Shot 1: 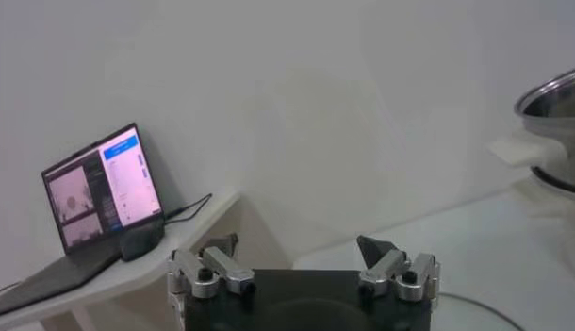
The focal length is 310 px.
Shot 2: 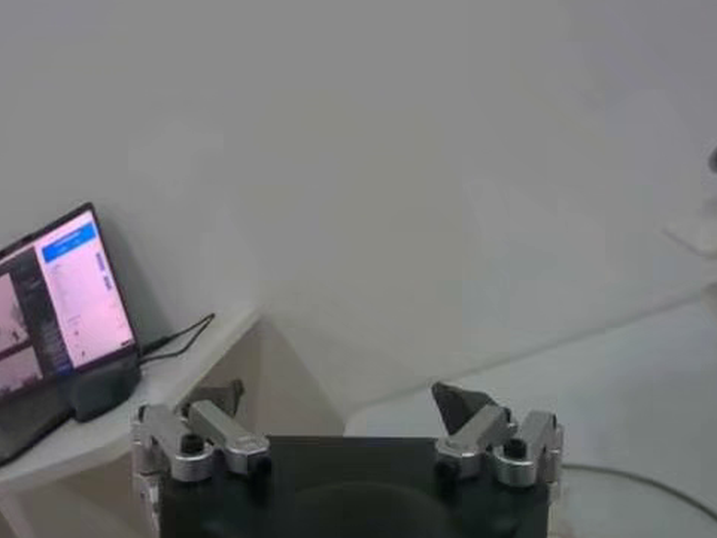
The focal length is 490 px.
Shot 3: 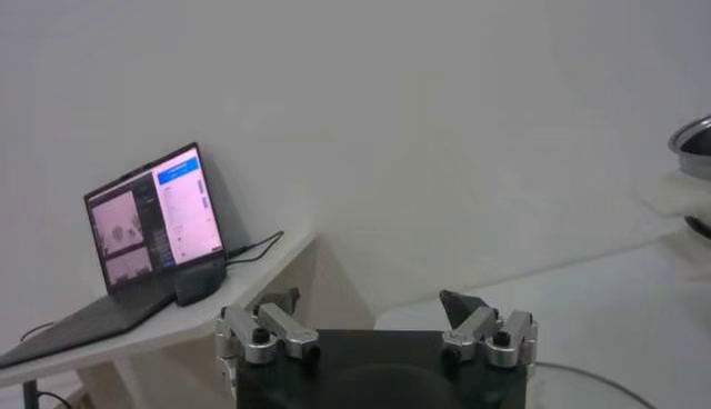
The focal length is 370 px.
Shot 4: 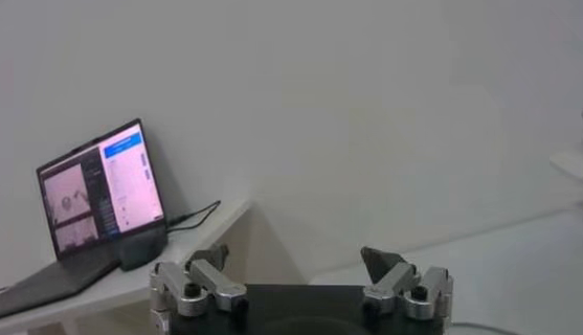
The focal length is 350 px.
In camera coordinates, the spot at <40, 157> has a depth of 86.5 cm.
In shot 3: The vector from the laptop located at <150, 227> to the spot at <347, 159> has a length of 46.7 cm.
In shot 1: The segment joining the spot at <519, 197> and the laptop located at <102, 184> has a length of 86.4 cm.
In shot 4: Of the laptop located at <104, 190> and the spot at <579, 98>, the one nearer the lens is the spot at <579, 98>.
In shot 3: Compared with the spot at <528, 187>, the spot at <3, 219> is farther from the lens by 33.7 cm.
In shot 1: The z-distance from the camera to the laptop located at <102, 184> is 79.3 cm.
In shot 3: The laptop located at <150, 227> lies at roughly 79.7 cm from the camera.
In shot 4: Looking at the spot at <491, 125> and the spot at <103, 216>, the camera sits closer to the spot at <491, 125>.
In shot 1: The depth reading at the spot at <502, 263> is 44.4 cm.
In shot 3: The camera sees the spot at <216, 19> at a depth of 69.0 cm.
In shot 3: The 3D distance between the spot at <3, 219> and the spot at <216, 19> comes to 81.6 cm.
